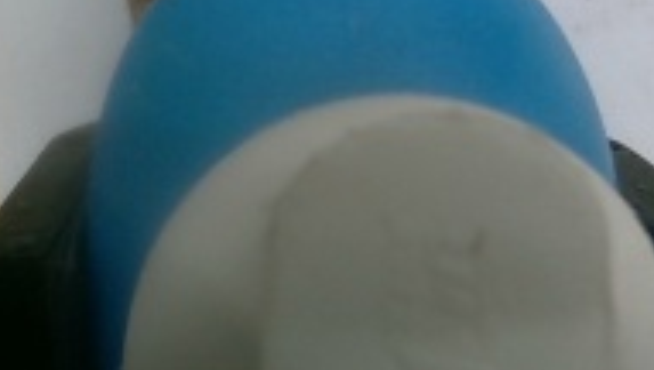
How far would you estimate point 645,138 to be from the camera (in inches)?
16.79

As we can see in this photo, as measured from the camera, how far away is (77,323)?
0.08 meters

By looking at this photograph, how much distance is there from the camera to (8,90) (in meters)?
0.42

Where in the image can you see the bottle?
[337,56]

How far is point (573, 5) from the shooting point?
0.42m

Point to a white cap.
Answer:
[405, 313]

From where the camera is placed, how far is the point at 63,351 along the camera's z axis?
0.243 ft

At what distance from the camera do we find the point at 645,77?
0.42 m

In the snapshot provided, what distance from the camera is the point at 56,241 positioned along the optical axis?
0.07m

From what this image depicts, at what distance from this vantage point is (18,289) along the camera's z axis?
7.1 centimetres
